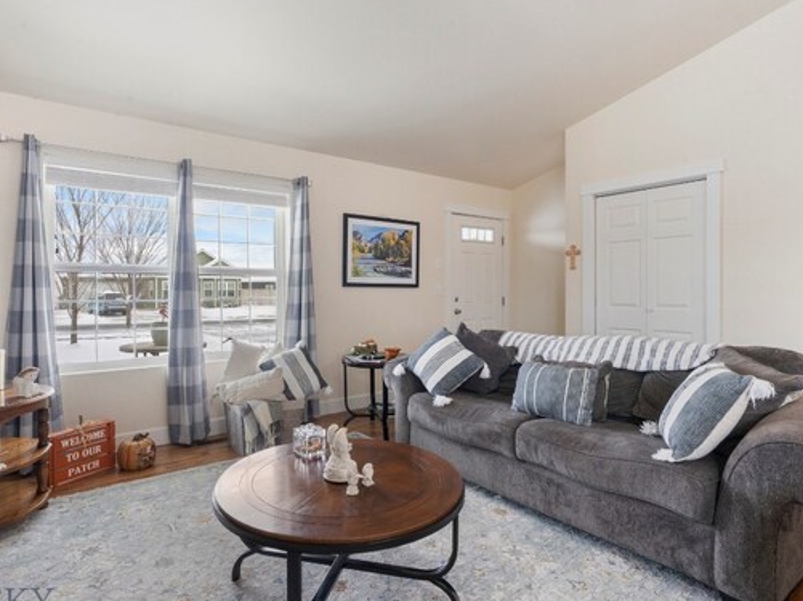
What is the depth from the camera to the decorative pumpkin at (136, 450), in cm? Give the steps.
Edges: (116, 452), (156, 452)
Real span across the line of sight ≈ 24.9 cm
Span in the image = 156 - 116 = 40 px
Focal length ≈ 490 px
Distance from the camera = focal length · real span / span in the image = 490 · 24.9 / 40 = 305.0 cm
